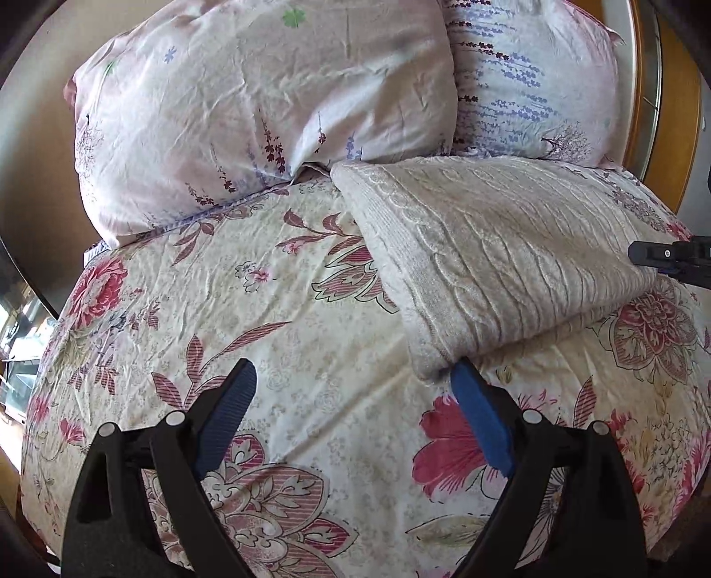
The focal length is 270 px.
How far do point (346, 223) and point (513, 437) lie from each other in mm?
217

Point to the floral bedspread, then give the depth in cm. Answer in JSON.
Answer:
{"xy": [276, 320], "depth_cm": 17.3}

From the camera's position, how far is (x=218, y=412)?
7.3 cm

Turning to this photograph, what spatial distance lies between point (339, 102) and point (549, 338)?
0.275 metres

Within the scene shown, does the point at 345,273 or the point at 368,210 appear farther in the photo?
the point at 345,273

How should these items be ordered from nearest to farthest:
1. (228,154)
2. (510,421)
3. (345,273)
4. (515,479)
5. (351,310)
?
(515,479) < (510,421) < (351,310) < (345,273) < (228,154)

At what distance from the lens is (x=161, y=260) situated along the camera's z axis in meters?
0.239

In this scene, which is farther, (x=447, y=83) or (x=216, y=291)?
(x=447, y=83)

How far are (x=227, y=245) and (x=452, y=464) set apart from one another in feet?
0.823

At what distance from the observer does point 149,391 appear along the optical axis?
5.51 inches

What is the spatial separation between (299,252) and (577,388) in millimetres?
224

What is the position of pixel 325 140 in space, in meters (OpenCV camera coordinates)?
(-0.031, -0.159, 0.257)

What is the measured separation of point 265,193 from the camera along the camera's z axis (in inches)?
11.75

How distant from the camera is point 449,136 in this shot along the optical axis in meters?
0.290

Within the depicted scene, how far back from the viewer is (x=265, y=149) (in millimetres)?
251

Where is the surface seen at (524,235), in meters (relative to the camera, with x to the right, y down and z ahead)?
(0.101, -0.032, 0.137)

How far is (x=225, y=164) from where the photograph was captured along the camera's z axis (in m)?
0.244

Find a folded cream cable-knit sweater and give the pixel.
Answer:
(498, 254)

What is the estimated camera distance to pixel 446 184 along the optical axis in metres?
0.175
